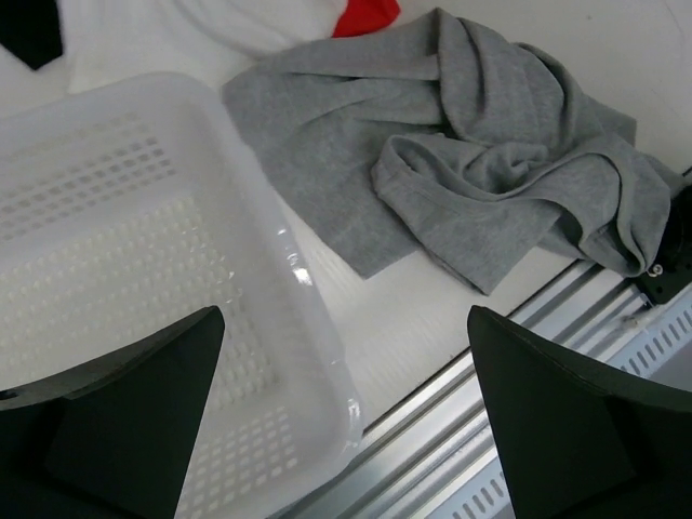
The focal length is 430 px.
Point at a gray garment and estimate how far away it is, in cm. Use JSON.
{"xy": [430, 132], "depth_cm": 37.1}
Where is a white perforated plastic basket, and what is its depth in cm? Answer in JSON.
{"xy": [141, 215], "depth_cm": 33.7}
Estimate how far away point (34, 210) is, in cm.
29.2
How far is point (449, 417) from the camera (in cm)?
36.8
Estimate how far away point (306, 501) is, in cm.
34.6
